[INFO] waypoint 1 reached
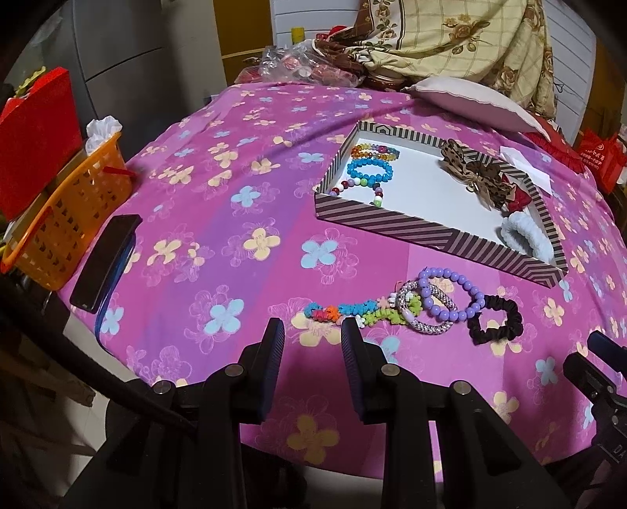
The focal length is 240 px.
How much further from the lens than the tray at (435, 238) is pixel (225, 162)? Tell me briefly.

Approximately 11cm.

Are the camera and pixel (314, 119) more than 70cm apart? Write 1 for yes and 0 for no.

0

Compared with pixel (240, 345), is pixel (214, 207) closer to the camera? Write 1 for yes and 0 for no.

0

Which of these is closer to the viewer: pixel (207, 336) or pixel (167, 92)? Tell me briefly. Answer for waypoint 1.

Going with pixel (207, 336).

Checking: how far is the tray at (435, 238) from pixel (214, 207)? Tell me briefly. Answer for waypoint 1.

I'd say 27cm.

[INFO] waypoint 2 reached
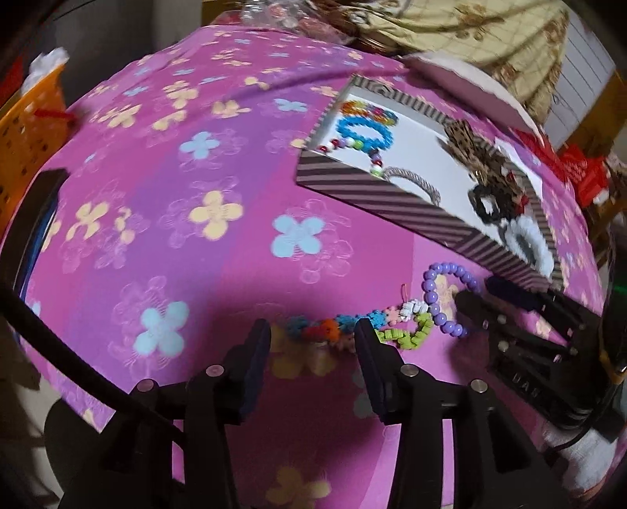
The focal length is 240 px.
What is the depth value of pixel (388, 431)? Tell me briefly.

12cm, roughly.

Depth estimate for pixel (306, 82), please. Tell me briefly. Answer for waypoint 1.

Depth: 70cm.

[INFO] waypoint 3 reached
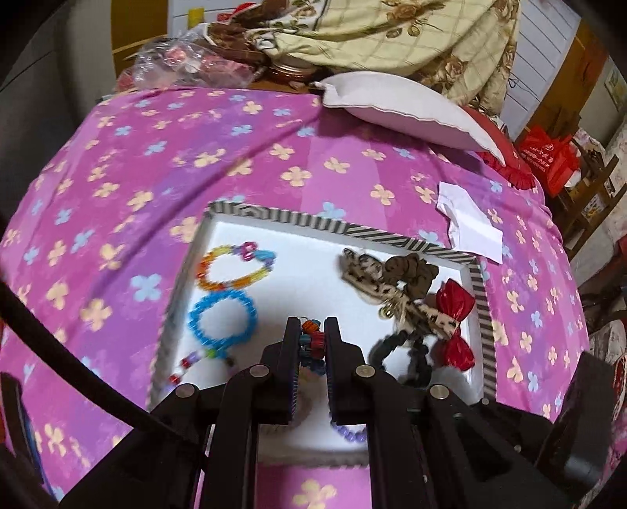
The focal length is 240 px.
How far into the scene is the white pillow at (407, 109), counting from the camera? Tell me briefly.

The white pillow at (407, 109) sits about 33cm away.

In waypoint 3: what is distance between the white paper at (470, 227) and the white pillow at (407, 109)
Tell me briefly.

Looks like 22cm.

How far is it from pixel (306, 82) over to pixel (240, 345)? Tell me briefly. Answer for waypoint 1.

Roughly 89cm in a straight line.

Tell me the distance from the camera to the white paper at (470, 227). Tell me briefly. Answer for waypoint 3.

Its depth is about 32cm.

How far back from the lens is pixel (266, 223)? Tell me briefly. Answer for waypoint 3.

Depth: 25cm.

